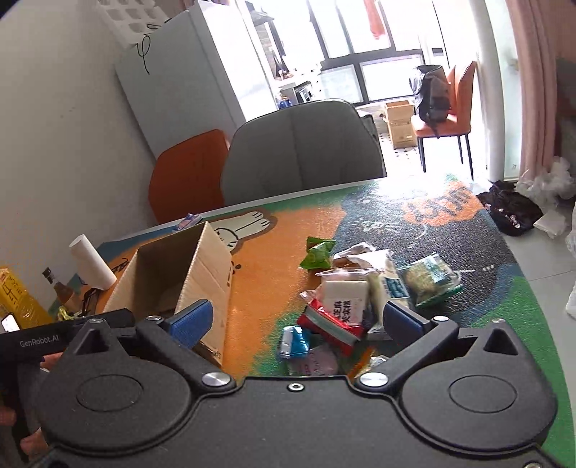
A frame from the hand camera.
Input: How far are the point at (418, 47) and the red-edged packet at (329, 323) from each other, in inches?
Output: approximately 129.9 in
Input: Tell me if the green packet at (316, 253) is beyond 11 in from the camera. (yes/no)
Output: yes
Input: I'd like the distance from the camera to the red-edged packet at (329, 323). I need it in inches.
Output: approximately 10.4 in
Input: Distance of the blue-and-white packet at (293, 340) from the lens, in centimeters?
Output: approximately 27.0 cm
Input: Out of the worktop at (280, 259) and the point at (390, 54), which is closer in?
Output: the worktop at (280, 259)
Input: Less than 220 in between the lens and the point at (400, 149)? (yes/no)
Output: yes
